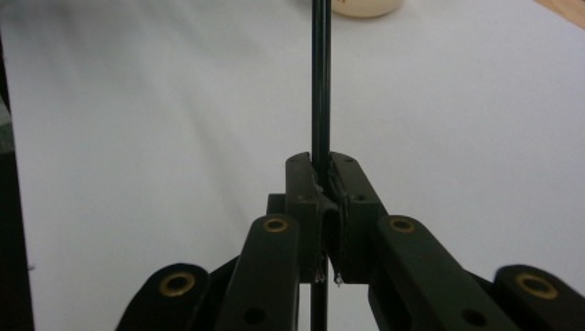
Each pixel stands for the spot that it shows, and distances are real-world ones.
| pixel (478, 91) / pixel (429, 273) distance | 25.2 cm |
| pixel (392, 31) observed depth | 29.3 cm |
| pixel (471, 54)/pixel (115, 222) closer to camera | pixel (115, 222) |
